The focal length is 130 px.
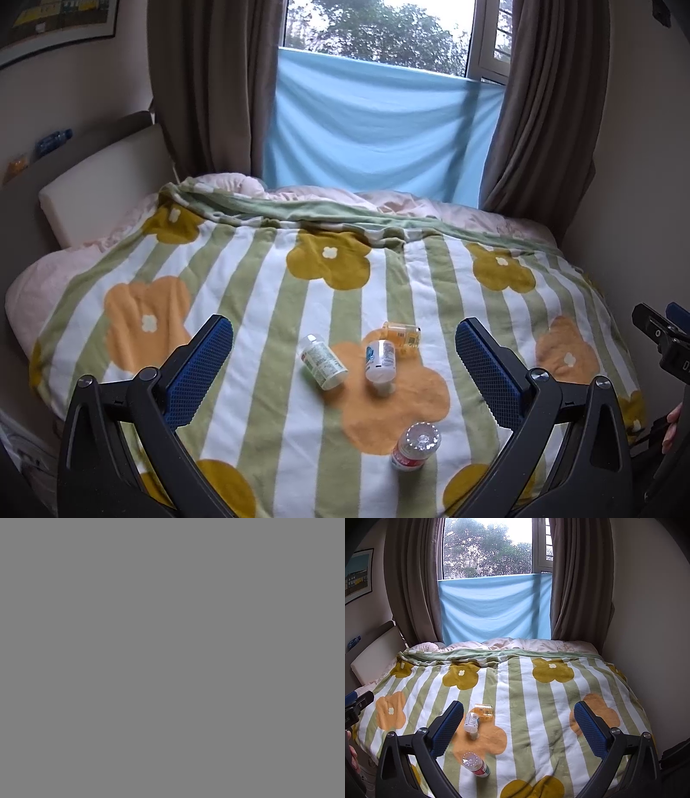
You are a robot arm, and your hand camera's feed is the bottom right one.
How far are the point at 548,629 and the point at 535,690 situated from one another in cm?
82.2

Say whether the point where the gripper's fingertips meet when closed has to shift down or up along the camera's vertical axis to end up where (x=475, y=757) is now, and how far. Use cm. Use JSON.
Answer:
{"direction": "down", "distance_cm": 24.3}

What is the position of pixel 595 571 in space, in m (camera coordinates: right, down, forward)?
(0.655, -0.789, 0.759)

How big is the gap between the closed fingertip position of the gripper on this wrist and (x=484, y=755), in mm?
444

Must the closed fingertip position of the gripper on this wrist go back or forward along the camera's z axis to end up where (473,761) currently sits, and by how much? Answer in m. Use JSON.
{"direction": "forward", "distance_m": 0.175}

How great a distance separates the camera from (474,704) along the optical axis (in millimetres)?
616

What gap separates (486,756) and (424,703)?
45.6cm

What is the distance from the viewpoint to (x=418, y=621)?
0.873 metres

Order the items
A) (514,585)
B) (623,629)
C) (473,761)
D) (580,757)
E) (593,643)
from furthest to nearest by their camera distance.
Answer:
(593,643)
(514,585)
(623,629)
(580,757)
(473,761)

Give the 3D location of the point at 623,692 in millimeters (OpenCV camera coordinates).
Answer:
(618, 162, 578)

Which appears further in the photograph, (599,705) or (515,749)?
(599,705)

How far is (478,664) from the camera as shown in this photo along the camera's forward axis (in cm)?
82.0

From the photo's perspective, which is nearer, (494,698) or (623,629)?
(494,698)

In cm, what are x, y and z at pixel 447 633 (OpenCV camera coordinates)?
(-73.2, -32.3, 121.8)

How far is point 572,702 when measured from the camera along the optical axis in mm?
599

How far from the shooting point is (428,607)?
0.876m

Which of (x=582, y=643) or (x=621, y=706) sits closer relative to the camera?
(x=621, y=706)

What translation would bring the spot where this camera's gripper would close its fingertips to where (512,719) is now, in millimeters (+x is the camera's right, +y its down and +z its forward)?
(-22, 207, 427)

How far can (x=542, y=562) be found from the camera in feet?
2.942

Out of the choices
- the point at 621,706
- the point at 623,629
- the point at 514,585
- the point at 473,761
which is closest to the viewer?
the point at 473,761

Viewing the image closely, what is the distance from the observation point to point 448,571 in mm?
893

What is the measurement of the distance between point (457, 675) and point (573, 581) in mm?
1072

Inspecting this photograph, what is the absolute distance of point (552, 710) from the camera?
584mm

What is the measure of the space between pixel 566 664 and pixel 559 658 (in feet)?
0.250

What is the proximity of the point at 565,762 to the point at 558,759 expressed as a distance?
0.122 ft

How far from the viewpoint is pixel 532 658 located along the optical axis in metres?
0.865

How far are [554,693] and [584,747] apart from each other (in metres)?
0.312
